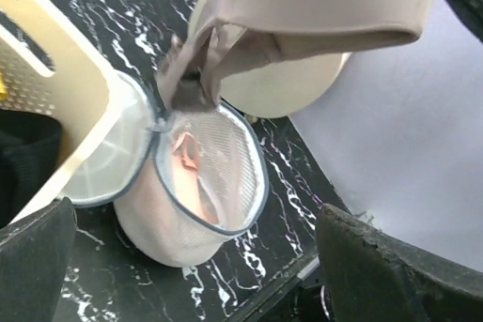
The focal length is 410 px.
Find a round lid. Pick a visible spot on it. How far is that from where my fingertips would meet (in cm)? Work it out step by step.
Where the fingertips would meet: at (193, 212), depth ≈ 14.9 cm
Round lid: at (101, 179), depth ≈ 41.9 cm
Ahead = object depth − fingertip depth = 41.9 − 14.9 = 27.0 cm
Right of the fingertips ≈ -9.7 cm
Down from the fingertips ≈ 0.1 cm
Total distance = √(ahead² + right² + down²) = √(27.0² + (-9.7)² + 0.1²) = 28.7 cm
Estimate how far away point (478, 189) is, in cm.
64.1
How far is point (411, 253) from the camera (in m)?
0.094
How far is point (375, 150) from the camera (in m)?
0.733
